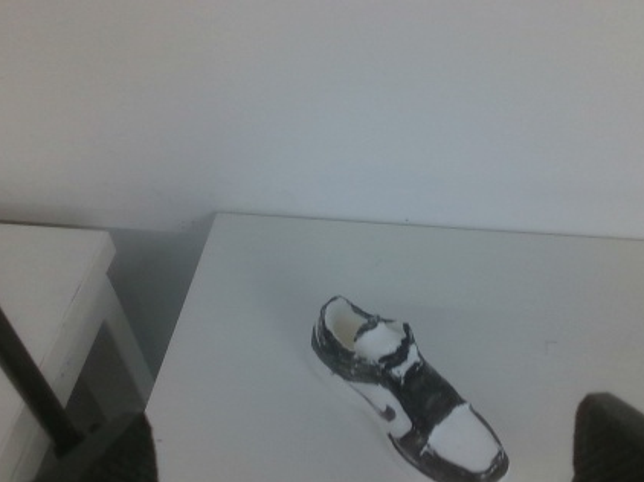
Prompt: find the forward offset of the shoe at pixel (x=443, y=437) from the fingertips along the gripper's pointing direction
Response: The axial distance from the jaws to the shoe at pixel (x=443, y=437) is 26.9 cm.

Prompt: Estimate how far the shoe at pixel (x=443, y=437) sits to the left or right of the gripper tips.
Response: The lateral offset of the shoe at pixel (x=443, y=437) from the gripper fingertips is 5.5 cm to the right.

